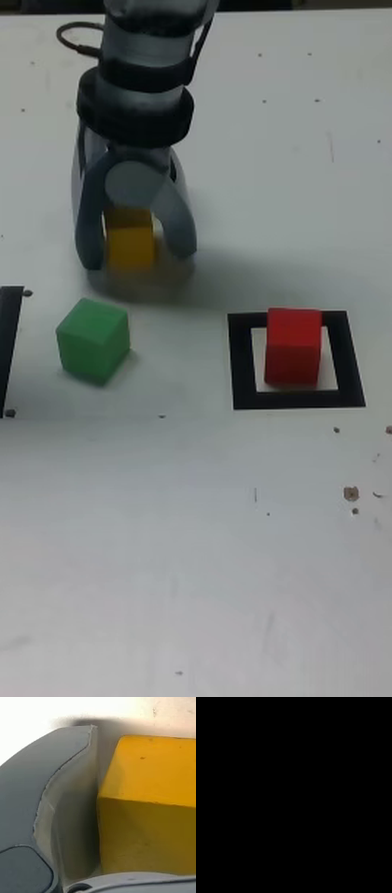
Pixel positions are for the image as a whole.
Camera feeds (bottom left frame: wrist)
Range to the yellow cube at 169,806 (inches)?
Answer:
About 4.2 inches.
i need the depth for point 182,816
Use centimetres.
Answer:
About 10.7 centimetres.
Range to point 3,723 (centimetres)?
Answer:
About 15.0 centimetres.
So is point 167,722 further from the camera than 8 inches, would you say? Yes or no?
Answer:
No.
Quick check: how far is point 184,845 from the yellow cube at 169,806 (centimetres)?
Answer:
About 1.5 centimetres.
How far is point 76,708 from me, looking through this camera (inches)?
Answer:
About 5.4 inches.
